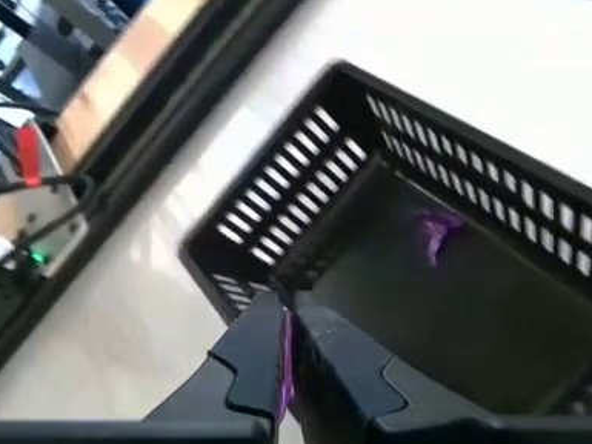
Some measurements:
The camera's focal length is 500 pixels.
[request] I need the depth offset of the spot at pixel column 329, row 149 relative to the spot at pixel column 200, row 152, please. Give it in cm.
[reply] About -9.6 centimeters
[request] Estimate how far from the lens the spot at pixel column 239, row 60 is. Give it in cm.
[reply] About 33.7 centimeters
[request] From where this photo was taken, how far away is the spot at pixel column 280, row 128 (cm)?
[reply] About 22.4 centimeters
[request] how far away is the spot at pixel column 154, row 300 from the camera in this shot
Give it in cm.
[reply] About 30.2 centimeters
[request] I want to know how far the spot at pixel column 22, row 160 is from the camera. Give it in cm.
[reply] About 37.6 centimeters
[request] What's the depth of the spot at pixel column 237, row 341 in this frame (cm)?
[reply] About 8.0 centimeters
